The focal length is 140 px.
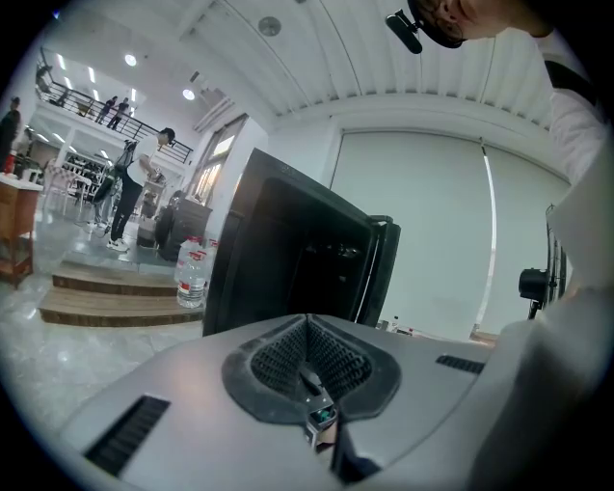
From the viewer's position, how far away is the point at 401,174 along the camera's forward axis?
1365mm

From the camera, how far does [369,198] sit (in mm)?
1500

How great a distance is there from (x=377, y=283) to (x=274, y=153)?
2406 mm

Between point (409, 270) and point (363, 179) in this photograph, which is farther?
point (363, 179)

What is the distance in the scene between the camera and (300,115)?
1858 millimetres

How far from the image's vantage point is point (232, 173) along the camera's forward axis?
2537mm

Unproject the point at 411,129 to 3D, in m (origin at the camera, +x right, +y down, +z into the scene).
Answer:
(1.336, -1.479, 1.330)

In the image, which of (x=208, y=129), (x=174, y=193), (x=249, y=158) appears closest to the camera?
(x=249, y=158)

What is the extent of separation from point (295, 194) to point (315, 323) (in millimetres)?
245

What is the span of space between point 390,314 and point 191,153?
27.541 ft

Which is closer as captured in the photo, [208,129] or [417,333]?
[417,333]

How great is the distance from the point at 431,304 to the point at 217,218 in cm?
332.5

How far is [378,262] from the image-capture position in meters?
0.379

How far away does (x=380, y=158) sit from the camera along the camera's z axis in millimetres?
1503

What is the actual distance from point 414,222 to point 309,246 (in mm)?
1276

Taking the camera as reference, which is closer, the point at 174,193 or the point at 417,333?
the point at 417,333

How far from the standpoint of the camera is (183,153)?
455.7 cm

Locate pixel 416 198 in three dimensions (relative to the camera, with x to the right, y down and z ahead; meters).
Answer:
(1.135, -0.486, 1.260)

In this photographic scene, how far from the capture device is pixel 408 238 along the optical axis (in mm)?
1259

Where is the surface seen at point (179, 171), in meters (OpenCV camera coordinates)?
(-5.277, -3.078, 4.492)

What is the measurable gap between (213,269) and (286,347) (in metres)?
0.175

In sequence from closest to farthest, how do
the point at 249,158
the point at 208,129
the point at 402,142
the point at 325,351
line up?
the point at 325,351
the point at 249,158
the point at 402,142
the point at 208,129

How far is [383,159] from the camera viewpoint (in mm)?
1484
